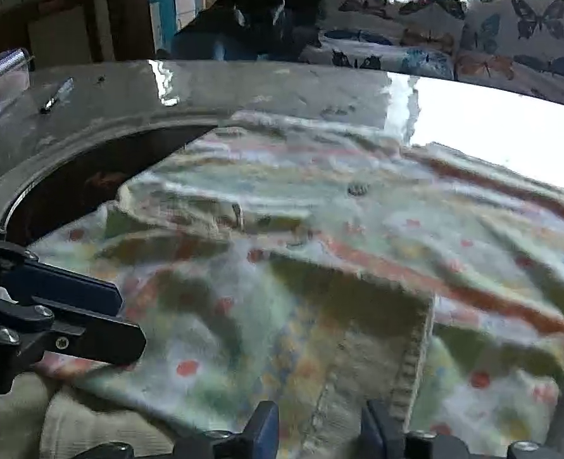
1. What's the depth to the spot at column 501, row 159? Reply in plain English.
I'd say 36.3 centimeters.
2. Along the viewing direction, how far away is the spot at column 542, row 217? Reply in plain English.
That's 28.0 centimeters.
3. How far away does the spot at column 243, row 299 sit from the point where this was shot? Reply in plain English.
Roughly 20.2 centimeters from the viewpoint.
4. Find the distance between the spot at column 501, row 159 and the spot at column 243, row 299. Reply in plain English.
Best guess: 27.2 centimeters.
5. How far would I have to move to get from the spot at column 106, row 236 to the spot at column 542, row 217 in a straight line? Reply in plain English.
I get 28.0 centimeters.
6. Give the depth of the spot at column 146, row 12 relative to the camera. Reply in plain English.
266.3 centimeters or so.
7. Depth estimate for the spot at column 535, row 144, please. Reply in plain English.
I'd say 39.1 centimeters.
